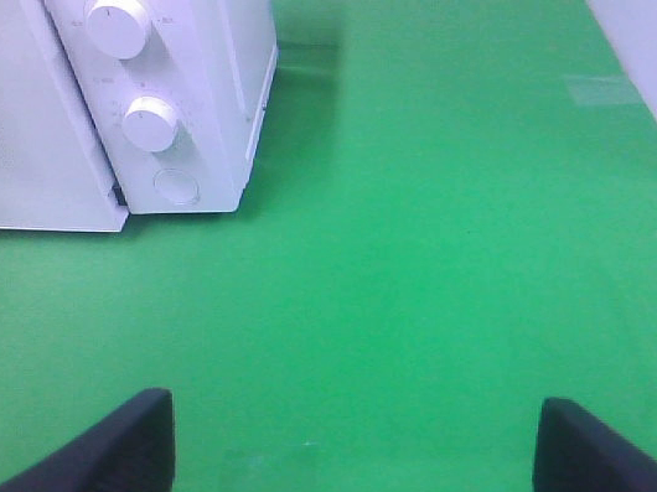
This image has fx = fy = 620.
<question>If the gripper moves left in the camera's view, relative to the round button at (117, 24) is it heading toward it or away from it?
(A) toward it
(B) away from it</question>
<answer>A</answer>
<question>Seen through the back of a slide of this image, which side holds the round button at (117, 24), left or right?
(A) right
(B) left</question>
<answer>A</answer>
